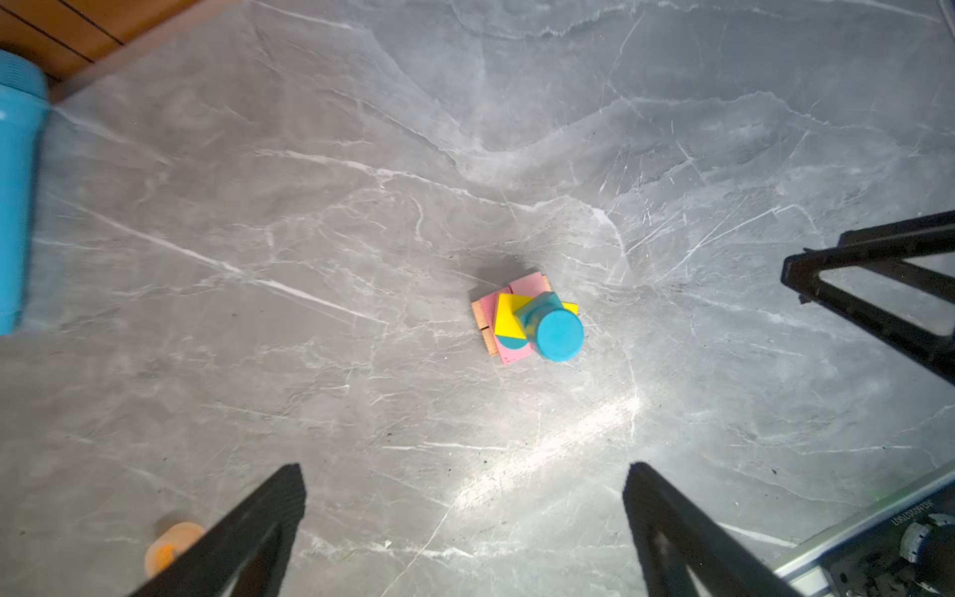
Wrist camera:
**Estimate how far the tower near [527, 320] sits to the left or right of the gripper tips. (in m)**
0.047m to the right

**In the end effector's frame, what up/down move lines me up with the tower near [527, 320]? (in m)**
0.034m down

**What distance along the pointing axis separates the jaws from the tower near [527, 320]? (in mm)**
about 141mm

